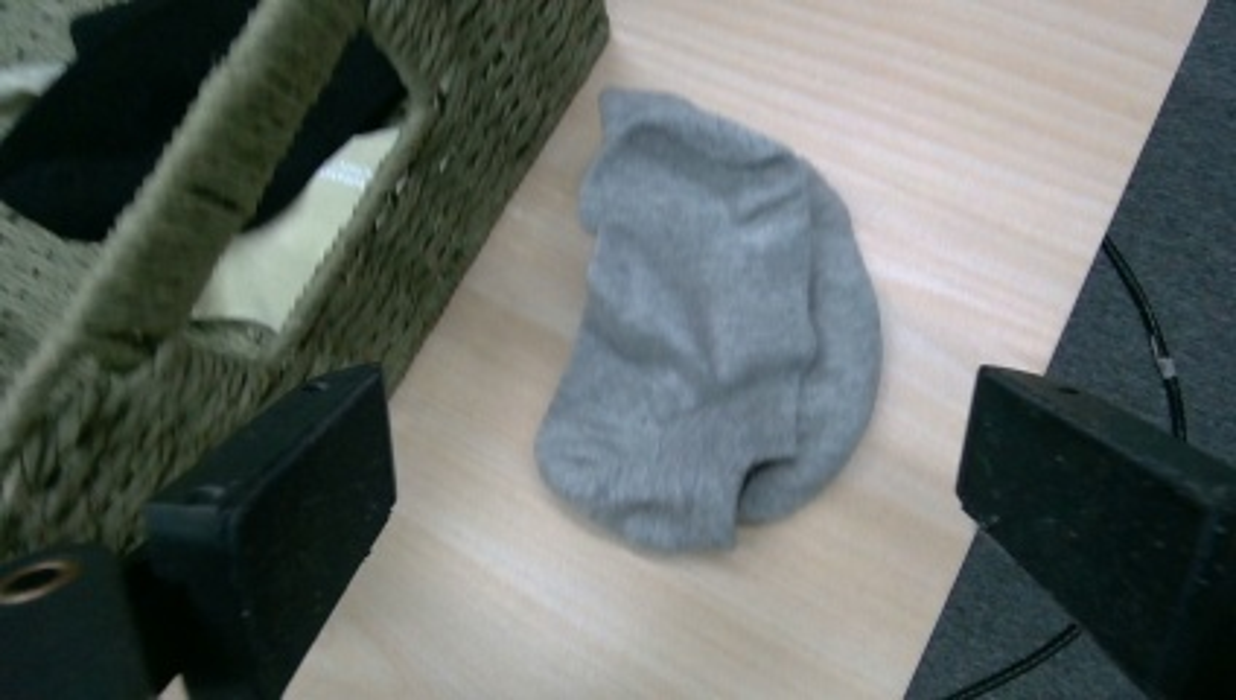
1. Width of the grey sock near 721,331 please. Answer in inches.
around 3.8 in
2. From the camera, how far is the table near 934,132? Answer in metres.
around 0.223 m
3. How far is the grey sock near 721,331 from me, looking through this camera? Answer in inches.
around 8.0 in
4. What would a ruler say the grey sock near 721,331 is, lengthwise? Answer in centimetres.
around 13.9 cm
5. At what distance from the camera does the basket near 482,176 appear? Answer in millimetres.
around 211 mm
